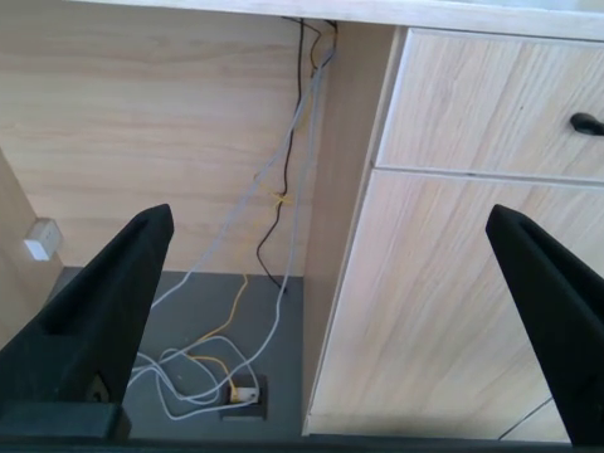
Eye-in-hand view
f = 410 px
- How far off is point (15,219) from whoever took this picture?
A) 1068 millimetres
B) 1848 millimetres
- A) 1068 millimetres
- Which one is deeper in the image, point (430,305) or point (68,212)?
A) point (430,305)
B) point (68,212)
- B) point (68,212)
- For point (55,228) and point (134,92), which is farther from the camera?
A) point (134,92)
B) point (55,228)
- B) point (55,228)
- If I'm looking through this camera, how far away is point (296,238)?
A) 2445 millimetres
B) 565 millimetres
C) 1175 millimetres
- C) 1175 millimetres
